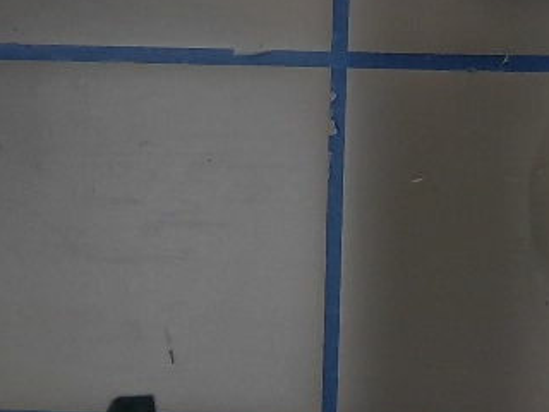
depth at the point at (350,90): 0.479 meters.
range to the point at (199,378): 0.532 meters.
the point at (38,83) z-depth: 0.493 meters.
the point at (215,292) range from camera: 0.517 meters.
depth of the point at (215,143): 0.494 meters.
